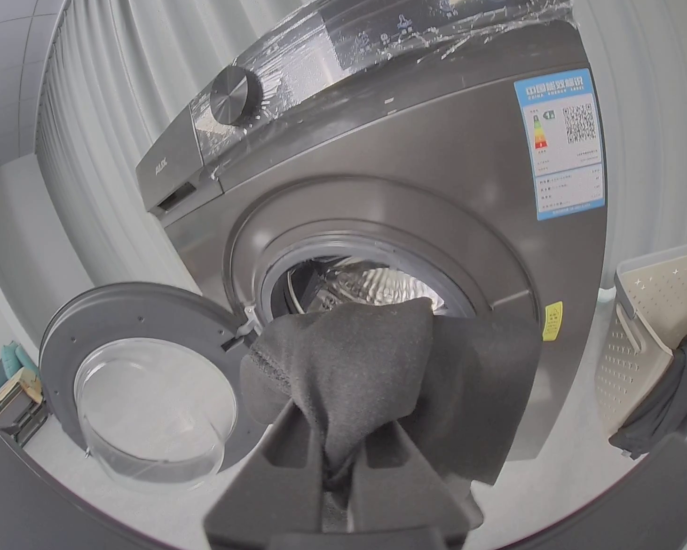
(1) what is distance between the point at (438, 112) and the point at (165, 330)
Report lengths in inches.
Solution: About 17.4 inches.
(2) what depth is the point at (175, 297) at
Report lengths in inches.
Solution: About 13.0 inches.
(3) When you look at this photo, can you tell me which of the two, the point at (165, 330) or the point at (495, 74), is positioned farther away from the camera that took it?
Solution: The point at (165, 330).
